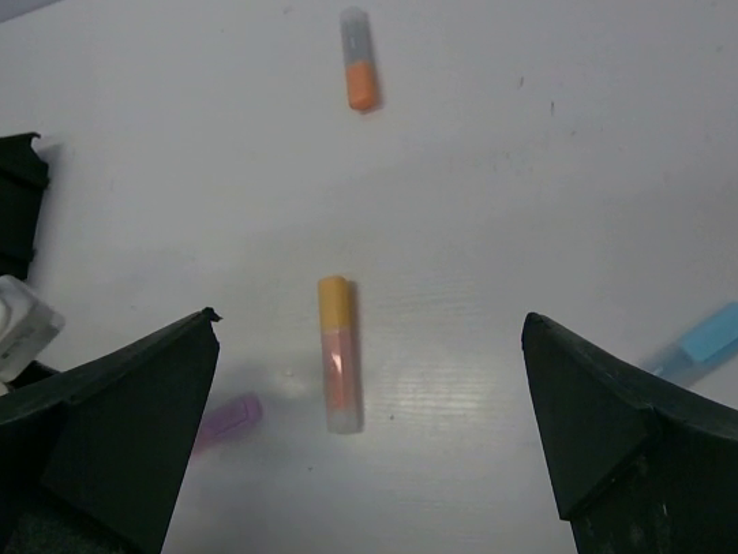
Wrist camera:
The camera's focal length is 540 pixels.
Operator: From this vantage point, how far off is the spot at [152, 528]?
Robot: about 11.4 cm
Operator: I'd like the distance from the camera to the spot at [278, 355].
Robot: about 44.0 cm
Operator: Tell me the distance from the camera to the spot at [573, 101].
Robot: about 40.1 cm
